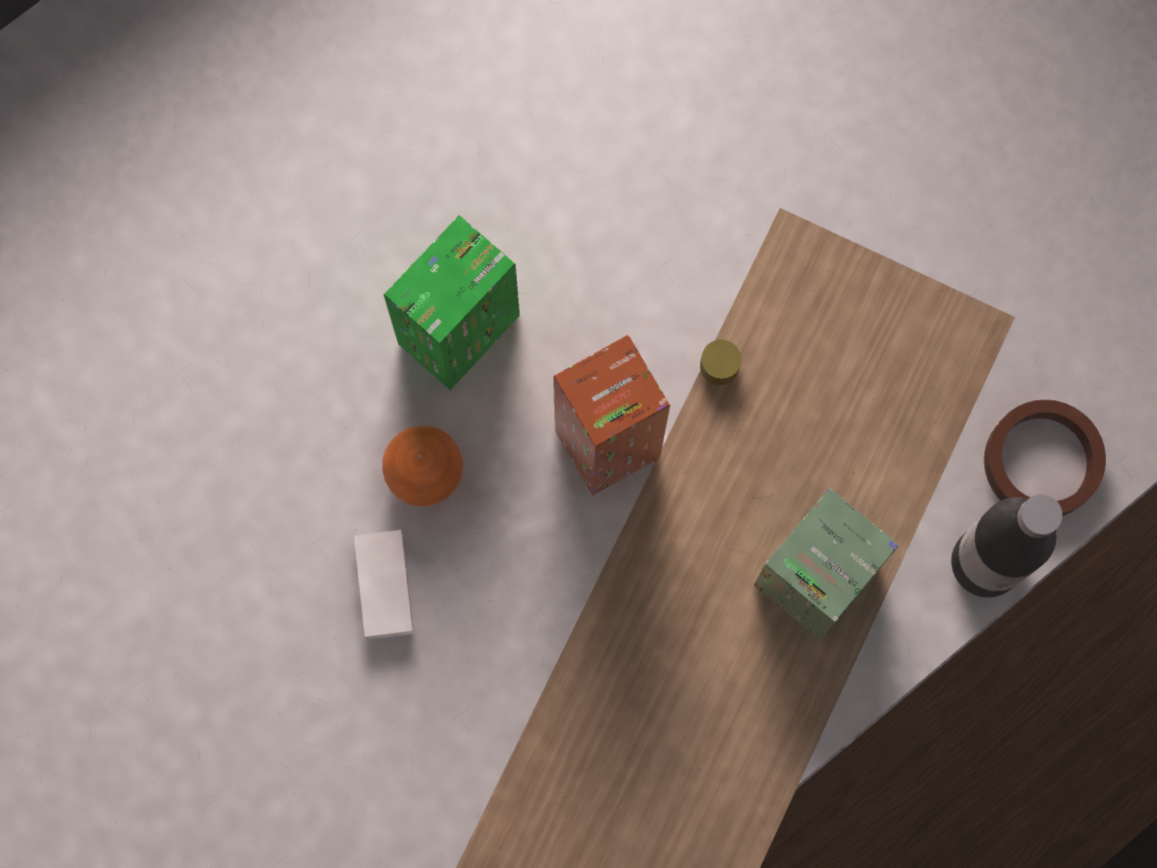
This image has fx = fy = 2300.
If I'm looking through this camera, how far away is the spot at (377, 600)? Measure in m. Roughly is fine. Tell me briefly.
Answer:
Around 1.9 metres.
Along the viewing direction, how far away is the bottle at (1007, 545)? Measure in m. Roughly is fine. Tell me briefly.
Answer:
1.8 metres from the camera.
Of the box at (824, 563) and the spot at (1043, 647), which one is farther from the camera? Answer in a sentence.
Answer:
The spot at (1043, 647) lies farther out.
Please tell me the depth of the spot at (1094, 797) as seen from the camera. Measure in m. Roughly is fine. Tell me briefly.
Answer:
Maybe 2.8 metres.
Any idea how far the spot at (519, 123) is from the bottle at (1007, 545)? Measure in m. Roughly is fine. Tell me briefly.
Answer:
About 0.6 metres, straight-line.
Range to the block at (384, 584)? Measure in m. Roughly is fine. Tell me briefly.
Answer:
1.9 metres, roughly.
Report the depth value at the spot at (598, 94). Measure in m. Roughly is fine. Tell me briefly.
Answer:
Looks like 2.0 metres.
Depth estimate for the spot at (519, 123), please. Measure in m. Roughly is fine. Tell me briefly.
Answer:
Roughly 2.0 metres.
